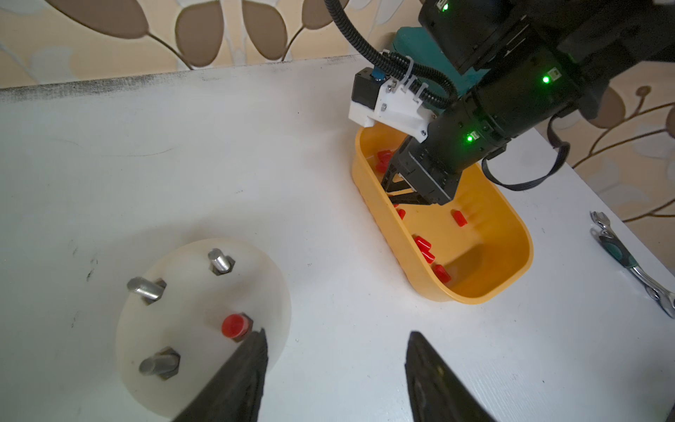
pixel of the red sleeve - (233, 325)
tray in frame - Y.
